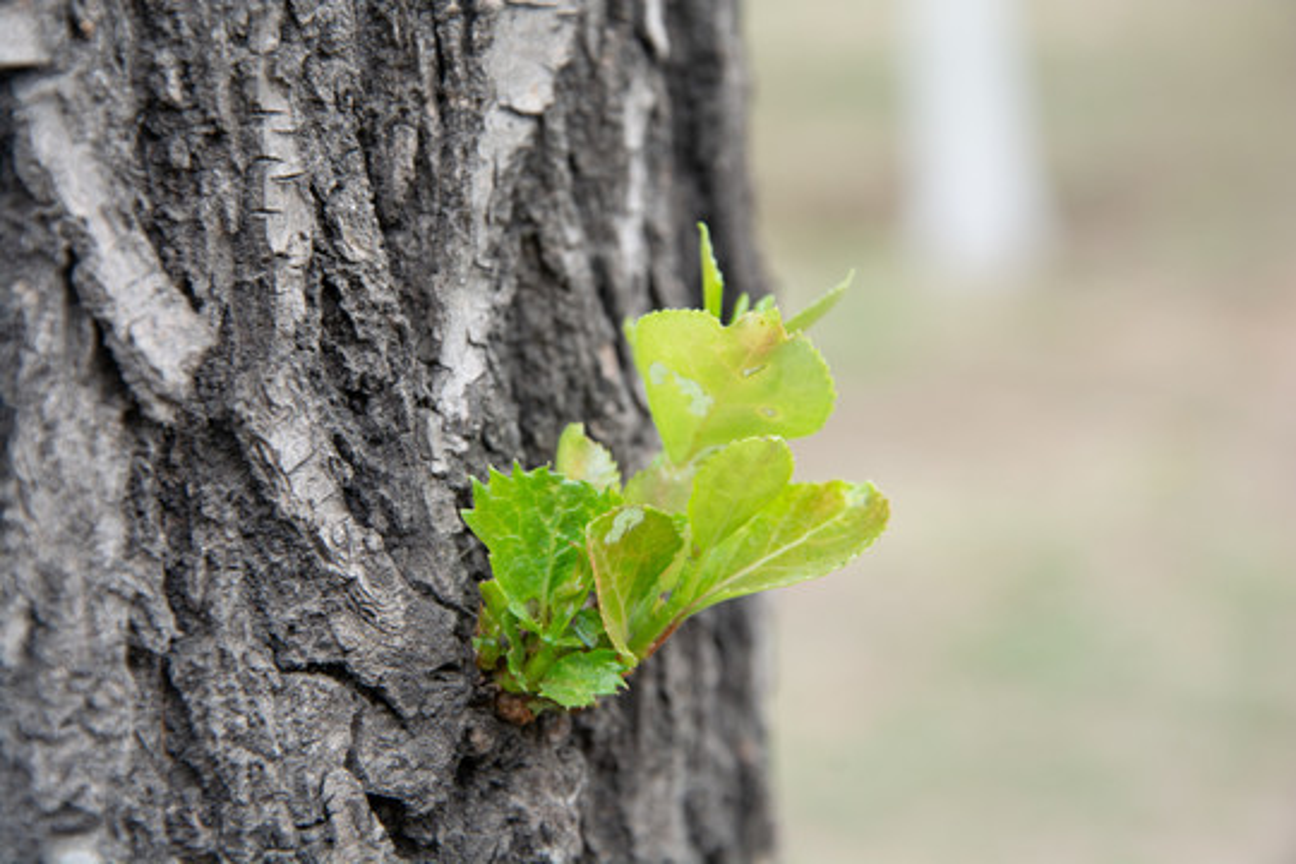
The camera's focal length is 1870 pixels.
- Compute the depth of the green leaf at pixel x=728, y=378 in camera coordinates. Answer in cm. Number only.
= 28.2
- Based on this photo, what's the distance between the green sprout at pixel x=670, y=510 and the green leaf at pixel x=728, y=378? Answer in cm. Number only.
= 2.4
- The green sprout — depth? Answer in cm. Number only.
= 29.1
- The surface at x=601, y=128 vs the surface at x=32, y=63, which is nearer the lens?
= surface at x=32, y=63
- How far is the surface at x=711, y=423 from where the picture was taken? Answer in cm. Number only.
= 28.8
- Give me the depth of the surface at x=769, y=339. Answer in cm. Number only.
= 27.8
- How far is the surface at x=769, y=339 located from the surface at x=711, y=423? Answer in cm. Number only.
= 1.8
